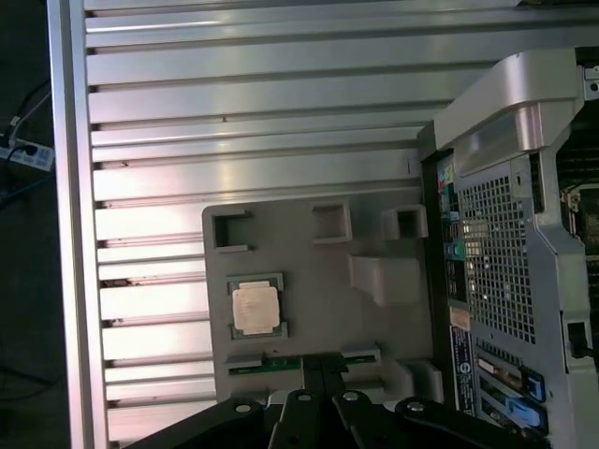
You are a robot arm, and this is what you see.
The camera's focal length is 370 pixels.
What's the range from the camera to the table located at column 235, row 112?
roughly 375 millimeters
Give the depth of the power strip located at column 28, row 154 relative to the camera.
roughly 1124 millimeters
How far is the cpu located at column 255, row 307 from me, looking through this camera?
roughly 347 millimeters
Is the case located at column 505, row 235 located more distant from the camera compared to the spot at column 69, row 103? Reply YES or NO.
NO
